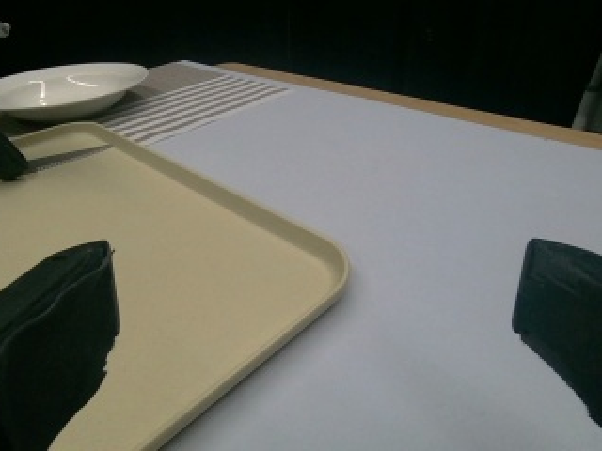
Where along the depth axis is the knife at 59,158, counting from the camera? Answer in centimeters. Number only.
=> 37.6
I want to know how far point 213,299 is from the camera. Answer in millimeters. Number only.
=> 223
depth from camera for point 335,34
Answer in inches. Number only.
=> 46.4
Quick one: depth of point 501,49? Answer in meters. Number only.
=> 1.278
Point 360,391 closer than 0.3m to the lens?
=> Yes.
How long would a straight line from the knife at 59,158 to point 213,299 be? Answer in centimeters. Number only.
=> 25.9
